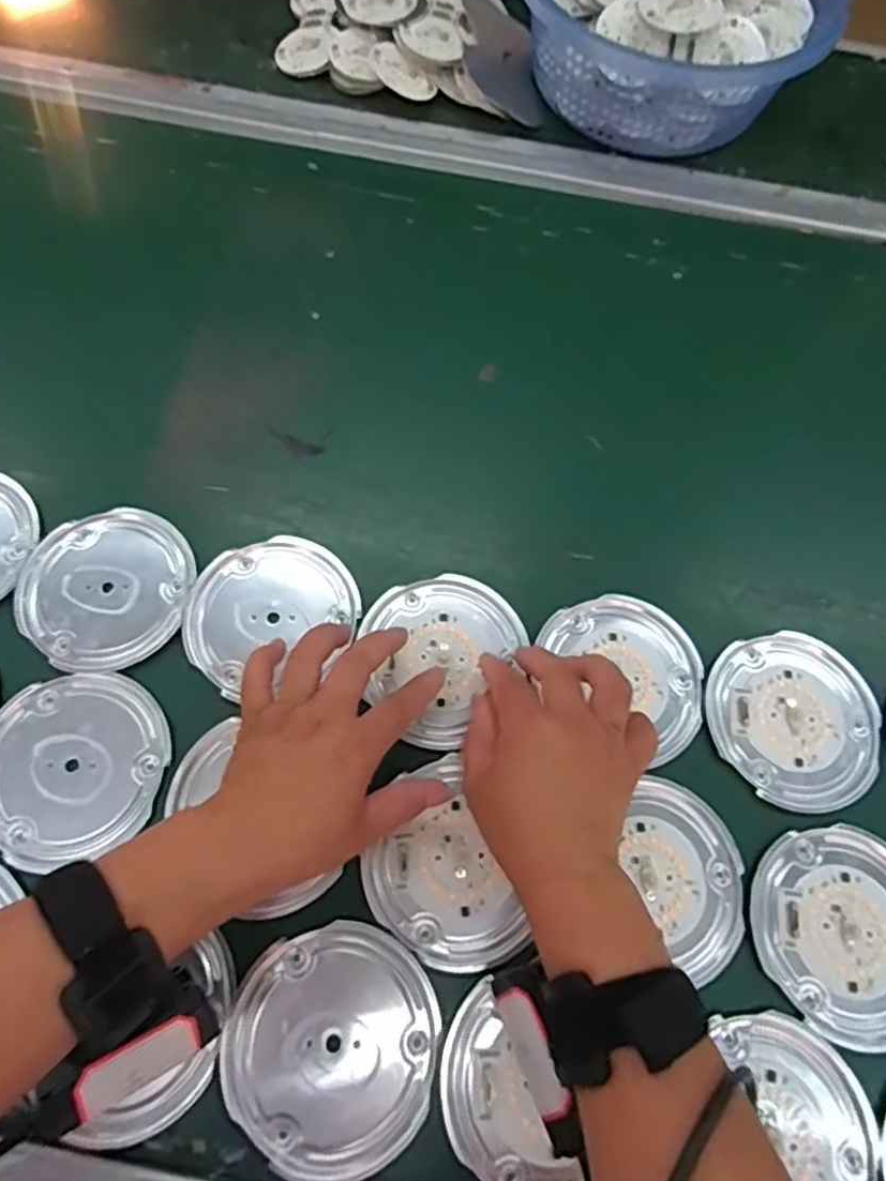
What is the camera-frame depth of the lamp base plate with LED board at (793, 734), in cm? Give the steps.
Edge pixels: (793, 631), (793, 812)
True size across the view ≈ 11.2 cm
Size in pixels = 812 − 631 = 181 px
Focal length ≈ 690 px
Distance from the camera = focal length × true size ÷ size in pixels = 690 × 11.2 ÷ 181 = 42.7 cm
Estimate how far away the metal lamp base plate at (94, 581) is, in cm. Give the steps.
Edge pixels: (13, 591), (190, 590)
True size across the view ≈ 11.1 cm
Size in pixels = √((190 − 13)² + (591 − 590)²) = 177 px
Distance from the camera = focal length × true size ÷ size in pixels = 690 × 11.1 ÷ 177 = 43.3 cm
